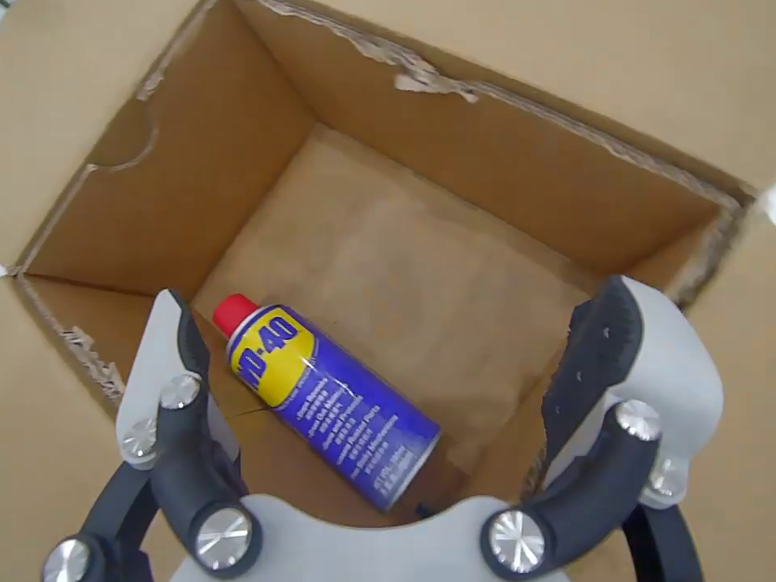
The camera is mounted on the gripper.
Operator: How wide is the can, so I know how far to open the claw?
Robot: For the can, the width is 63 mm.
